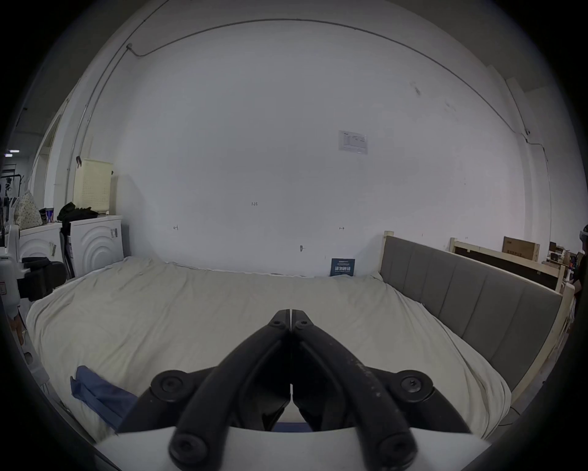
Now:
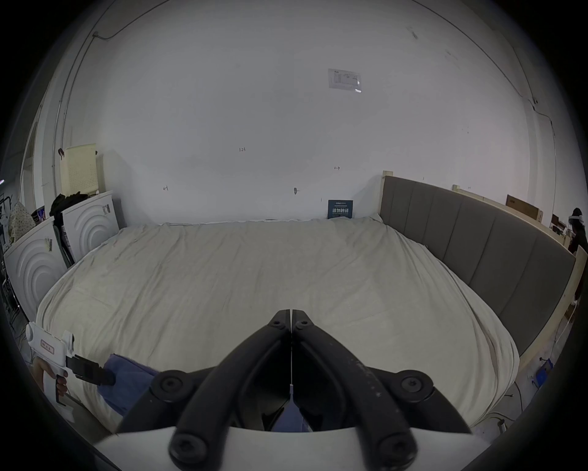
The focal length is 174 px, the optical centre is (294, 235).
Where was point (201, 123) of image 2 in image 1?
[218, 172]
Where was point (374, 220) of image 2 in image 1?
[375, 278]
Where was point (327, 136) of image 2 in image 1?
[334, 197]
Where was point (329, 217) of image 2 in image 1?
[331, 275]
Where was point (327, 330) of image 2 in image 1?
hidden
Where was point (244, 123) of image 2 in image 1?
[258, 178]
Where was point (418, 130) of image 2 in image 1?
[417, 188]
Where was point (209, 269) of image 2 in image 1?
[219, 320]
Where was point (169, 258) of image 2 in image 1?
[177, 301]
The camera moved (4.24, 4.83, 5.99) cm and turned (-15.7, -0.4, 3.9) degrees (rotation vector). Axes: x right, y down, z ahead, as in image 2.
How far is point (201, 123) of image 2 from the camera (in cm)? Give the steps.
Same point in image 1: (218, 172)
Lens distortion: too large to triangulate
Depth by eye ≈ 89.5 cm
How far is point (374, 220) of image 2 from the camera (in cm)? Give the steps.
Same point in image 1: (375, 278)
Lens distortion: too large to triangulate
Depth by eye ≈ 107.9 cm
